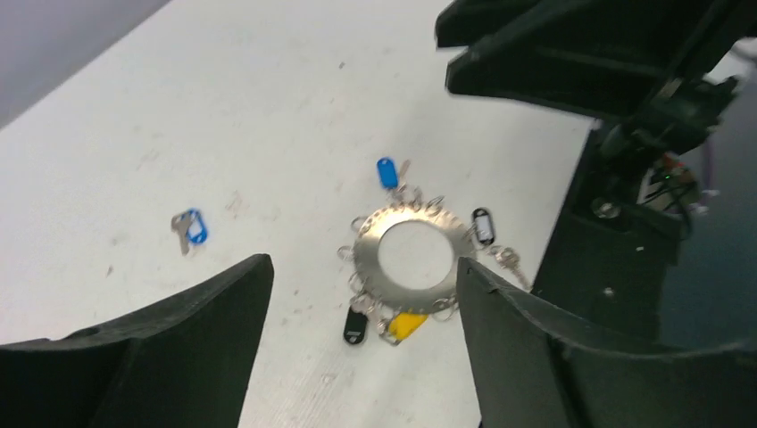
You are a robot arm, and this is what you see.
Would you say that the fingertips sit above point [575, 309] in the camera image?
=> Yes.
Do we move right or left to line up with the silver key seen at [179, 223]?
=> Left.
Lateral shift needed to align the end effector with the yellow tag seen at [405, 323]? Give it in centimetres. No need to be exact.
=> 3cm to the right.
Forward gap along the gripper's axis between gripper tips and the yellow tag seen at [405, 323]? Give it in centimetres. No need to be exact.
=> 9cm.
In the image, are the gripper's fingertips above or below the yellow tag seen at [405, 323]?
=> Above.
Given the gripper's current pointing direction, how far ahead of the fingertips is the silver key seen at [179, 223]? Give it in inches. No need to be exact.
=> 8in.
